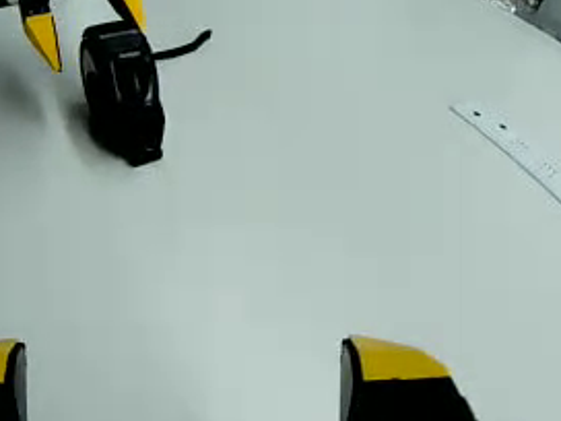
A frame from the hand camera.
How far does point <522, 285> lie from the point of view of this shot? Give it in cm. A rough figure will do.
29 centimeters

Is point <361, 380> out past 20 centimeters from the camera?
no

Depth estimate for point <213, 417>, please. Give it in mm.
194 millimeters

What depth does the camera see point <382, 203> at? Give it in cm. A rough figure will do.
32 centimeters

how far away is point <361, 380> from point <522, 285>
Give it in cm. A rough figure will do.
25 centimeters

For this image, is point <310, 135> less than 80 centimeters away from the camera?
yes

